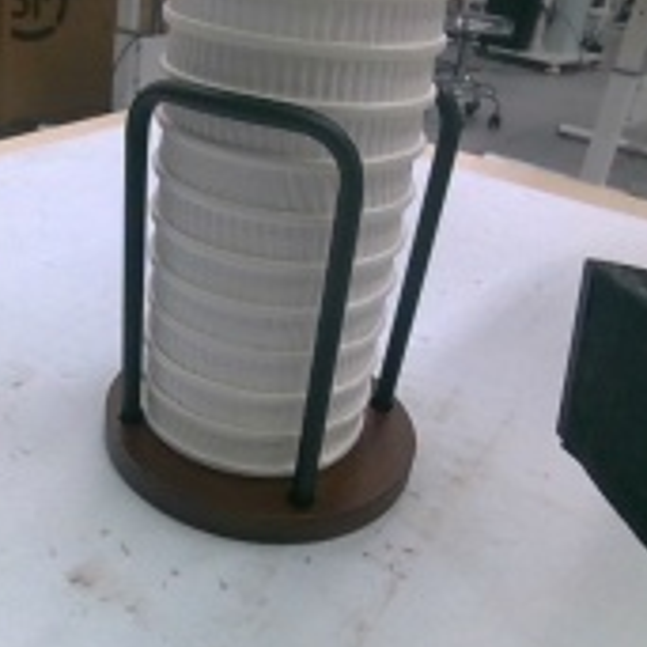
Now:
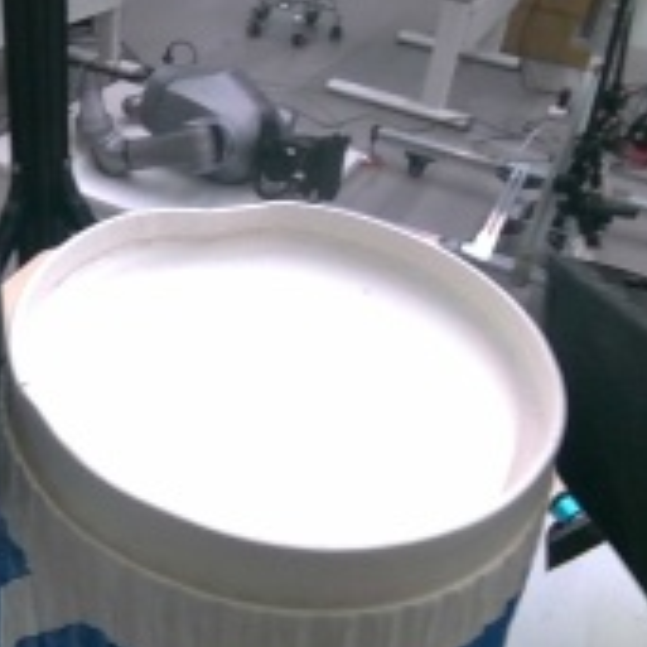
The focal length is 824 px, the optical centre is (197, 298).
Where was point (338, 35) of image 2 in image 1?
[497, 123]
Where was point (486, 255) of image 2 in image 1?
hidden
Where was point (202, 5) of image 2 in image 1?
hidden
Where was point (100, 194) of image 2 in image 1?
hidden
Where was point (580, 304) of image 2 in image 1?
on the gripper
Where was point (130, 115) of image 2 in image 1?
hidden
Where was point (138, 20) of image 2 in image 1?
hidden
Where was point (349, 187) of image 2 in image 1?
hidden
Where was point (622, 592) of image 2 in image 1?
out of view
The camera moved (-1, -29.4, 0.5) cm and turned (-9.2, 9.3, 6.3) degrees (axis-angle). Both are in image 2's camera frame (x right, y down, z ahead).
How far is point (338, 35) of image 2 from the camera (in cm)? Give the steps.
In image 1: (497, 123)
Lens distortion: small
Corrected for the turn = (497, 123) rotated by (9.2, -9.3, -6.3) degrees = (336, -36)
Parallax in y = -36 − 35 = -71 px
Pixels from centre = -36 − 298 = -334 px
Depth = (focal length × move down − pixels from centre × move ahead) ÷ parallax = (824 × (-29.4) − (-334) × 0.5) ÷ (-71) = (-24225.6 − (-167)) ÷ (-71) = -24058.6 ÷ (-71) = 338.9 cm
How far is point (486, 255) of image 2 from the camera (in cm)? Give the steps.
In image 1: hidden, so can't triangulate
Estimated depth ≈ 193.8 cm
